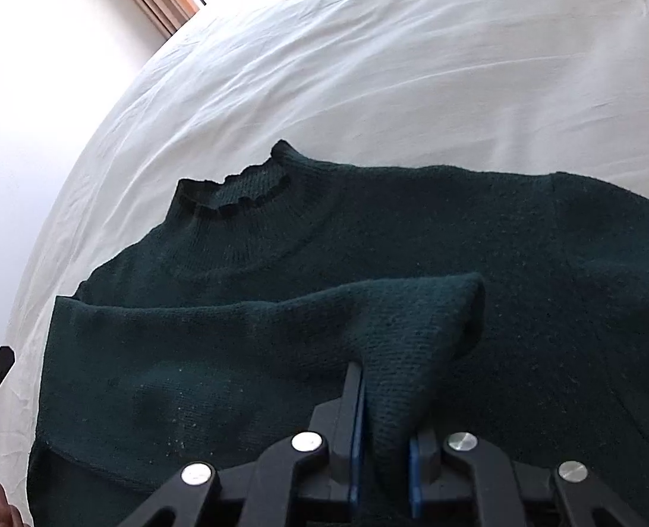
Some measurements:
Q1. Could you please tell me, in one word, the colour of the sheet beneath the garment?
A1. White

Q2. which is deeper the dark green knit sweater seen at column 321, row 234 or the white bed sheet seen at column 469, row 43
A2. white bed sheet

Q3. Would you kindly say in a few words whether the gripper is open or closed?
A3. Partly open, with fabric between the jaws

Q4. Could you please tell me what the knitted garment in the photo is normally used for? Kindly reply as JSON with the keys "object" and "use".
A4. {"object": "sweater", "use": "worn on the upper body to keep warm"}

